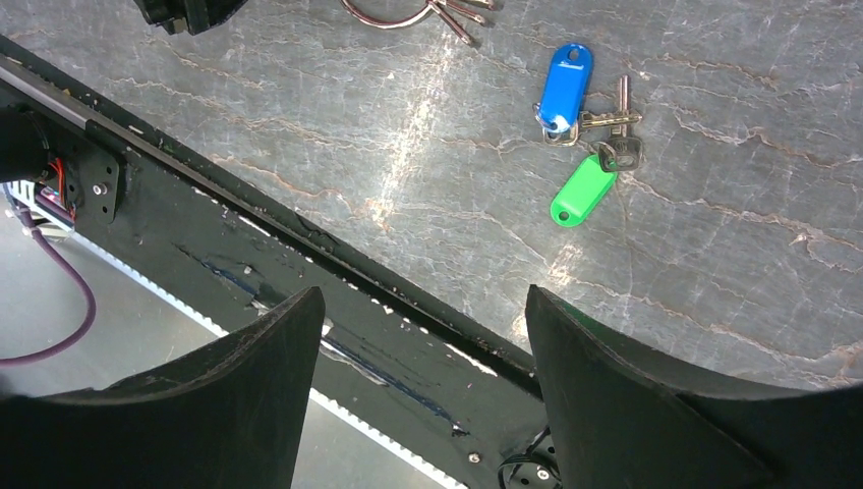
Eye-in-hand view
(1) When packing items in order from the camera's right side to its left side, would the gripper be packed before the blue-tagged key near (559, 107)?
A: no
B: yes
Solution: A: no
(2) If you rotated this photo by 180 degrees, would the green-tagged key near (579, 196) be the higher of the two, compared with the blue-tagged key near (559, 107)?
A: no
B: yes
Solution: B: yes
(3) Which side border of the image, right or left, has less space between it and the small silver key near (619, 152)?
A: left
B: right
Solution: B: right
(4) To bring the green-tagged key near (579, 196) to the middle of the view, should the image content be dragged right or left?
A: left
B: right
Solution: A: left
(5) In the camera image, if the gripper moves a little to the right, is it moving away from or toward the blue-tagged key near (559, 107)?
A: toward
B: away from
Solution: A: toward
